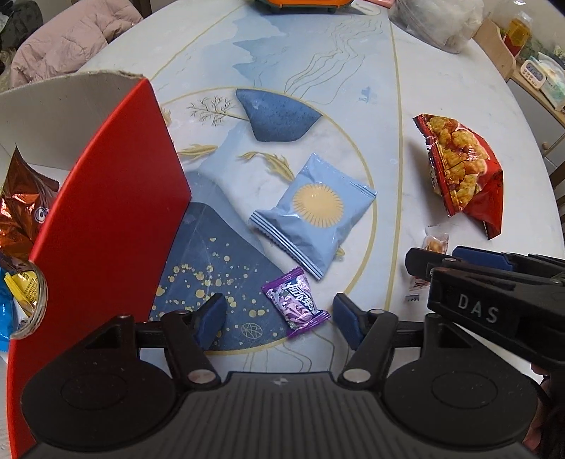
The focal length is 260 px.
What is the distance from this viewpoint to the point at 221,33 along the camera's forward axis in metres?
0.301

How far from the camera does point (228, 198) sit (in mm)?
195

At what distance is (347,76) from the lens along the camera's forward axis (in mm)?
270

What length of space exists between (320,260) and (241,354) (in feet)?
0.258

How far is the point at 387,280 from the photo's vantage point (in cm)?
17.9

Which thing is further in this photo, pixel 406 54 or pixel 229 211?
pixel 406 54

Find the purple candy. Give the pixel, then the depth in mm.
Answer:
(296, 301), 159 mm

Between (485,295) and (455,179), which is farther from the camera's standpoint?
(455,179)

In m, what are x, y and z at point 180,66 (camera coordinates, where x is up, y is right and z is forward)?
(0.208, -0.122, 0.261)

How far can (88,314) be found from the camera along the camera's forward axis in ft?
0.306

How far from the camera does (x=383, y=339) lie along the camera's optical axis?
7.9cm

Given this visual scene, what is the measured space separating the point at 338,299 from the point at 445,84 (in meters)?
0.382

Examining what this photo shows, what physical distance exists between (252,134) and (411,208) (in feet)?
0.499

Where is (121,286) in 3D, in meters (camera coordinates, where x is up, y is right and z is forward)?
(-0.027, -0.083, 0.119)

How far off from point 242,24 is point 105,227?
395mm

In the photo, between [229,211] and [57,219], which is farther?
[229,211]

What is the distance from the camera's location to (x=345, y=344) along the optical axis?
0.525ft

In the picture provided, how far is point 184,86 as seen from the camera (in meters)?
0.245
